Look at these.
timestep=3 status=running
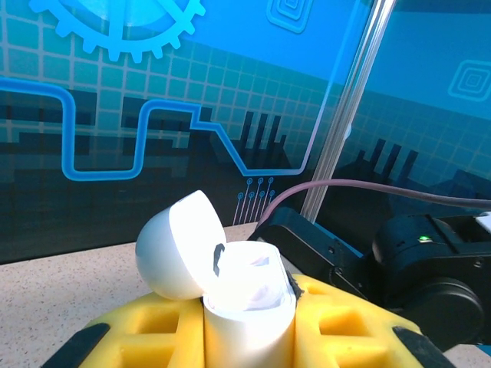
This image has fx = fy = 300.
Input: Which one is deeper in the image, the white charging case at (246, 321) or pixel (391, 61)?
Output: Pixel (391, 61).
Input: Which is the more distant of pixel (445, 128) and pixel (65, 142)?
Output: Pixel (445, 128).
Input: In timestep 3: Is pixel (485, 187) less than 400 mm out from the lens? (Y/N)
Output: N.
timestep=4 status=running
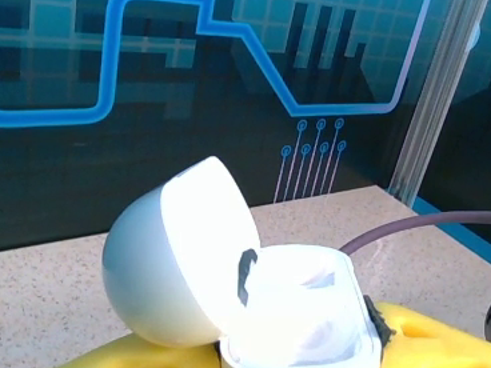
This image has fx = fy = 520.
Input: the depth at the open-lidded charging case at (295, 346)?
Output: Around 70 mm.
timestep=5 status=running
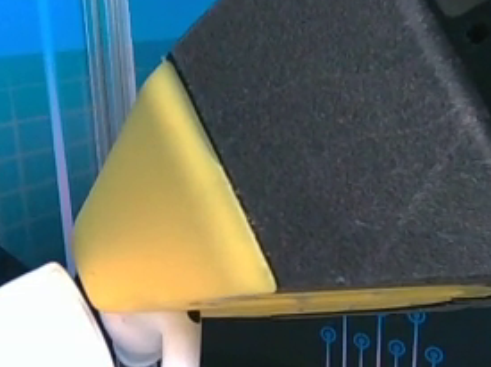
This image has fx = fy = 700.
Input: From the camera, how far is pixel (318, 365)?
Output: Around 763 mm.
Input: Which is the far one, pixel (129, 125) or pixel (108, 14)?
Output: Pixel (108, 14).
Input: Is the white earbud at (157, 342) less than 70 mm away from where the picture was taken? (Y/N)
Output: N.
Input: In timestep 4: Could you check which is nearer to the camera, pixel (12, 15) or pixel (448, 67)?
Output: Pixel (12, 15).
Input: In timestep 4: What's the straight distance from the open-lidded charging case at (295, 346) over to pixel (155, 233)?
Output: Around 24 mm.
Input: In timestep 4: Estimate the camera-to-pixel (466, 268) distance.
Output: Around 718 mm.
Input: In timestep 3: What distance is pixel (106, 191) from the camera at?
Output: Around 540 mm.
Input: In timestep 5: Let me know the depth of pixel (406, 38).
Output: Around 89 mm.
